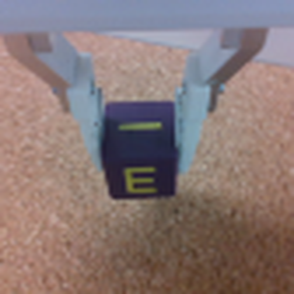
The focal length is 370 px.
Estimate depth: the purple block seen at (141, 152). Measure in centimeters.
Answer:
I'd say 17.3 cm.
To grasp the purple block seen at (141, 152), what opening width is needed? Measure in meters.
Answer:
It's about 0.033 m across.
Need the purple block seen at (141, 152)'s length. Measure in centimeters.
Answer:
It measures roughly 5.2 cm.
